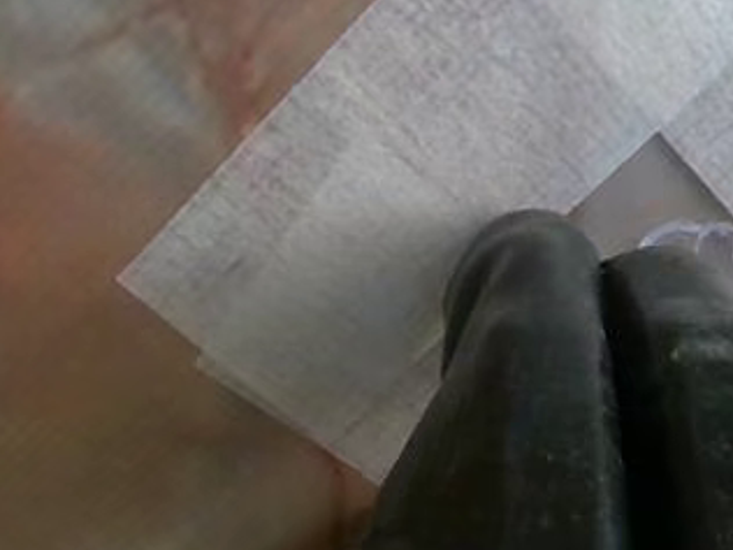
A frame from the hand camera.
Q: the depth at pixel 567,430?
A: 2.4in
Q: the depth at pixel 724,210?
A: 4.3in
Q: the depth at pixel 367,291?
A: 4.2in
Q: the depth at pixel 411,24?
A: 3.6in
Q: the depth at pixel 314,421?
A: 4.4in
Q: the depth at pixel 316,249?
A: 4.0in
